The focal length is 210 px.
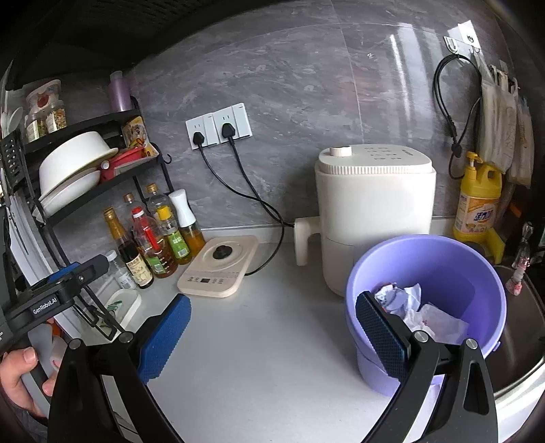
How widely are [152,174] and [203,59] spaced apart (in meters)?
0.386

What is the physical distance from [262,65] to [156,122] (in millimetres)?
348

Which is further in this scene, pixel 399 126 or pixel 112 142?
pixel 112 142

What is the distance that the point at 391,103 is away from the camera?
345 millimetres

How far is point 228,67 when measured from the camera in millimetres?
378

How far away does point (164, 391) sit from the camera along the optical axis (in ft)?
0.837

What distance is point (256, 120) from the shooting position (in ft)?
1.461

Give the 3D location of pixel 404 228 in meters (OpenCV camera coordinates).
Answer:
(0.192, -0.007, 0.262)

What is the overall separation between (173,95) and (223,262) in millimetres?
483

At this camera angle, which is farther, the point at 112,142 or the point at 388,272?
the point at 112,142

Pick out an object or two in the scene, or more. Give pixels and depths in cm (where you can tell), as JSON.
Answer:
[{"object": "grey marbled wall", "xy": [306, 89], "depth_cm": 38.0}, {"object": "yellow detergent bottle", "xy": [479, 201]}, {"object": "cream air fryer", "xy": [374, 211], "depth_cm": 26.3}, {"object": "pale grey countertop", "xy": [266, 357], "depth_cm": 30.7}, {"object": "purple bucket", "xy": [439, 269], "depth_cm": 22.2}]

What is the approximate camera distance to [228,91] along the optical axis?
0.414 meters

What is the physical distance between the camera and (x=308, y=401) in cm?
22.6

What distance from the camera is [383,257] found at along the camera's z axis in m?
0.242

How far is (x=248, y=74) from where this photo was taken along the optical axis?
38.3 cm

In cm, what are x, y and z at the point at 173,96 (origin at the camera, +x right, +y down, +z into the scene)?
(-27.3, -37.7, 43.8)

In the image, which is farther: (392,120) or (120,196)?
(120,196)

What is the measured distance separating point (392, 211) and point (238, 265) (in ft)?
1.188
